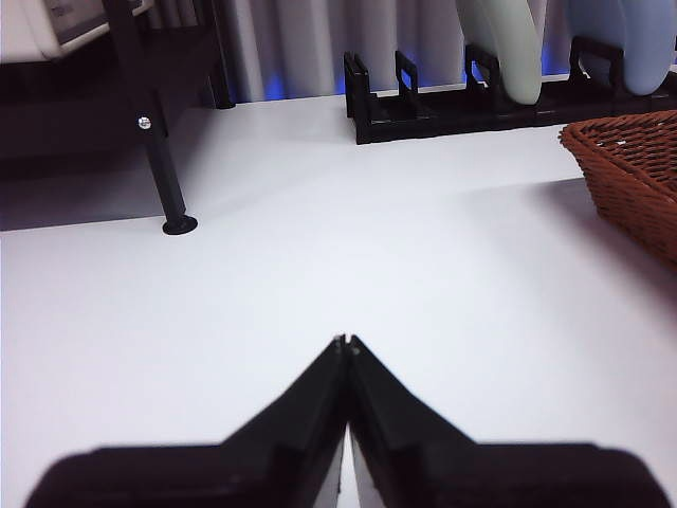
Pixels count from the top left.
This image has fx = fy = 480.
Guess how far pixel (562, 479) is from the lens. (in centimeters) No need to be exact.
5 cm

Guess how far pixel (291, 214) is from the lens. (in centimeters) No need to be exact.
42 cm

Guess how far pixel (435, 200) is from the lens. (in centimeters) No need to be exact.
43 cm

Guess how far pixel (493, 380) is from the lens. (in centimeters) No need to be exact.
25 cm

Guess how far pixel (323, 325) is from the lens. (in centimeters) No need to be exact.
30 cm

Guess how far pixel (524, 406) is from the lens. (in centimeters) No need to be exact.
24 cm

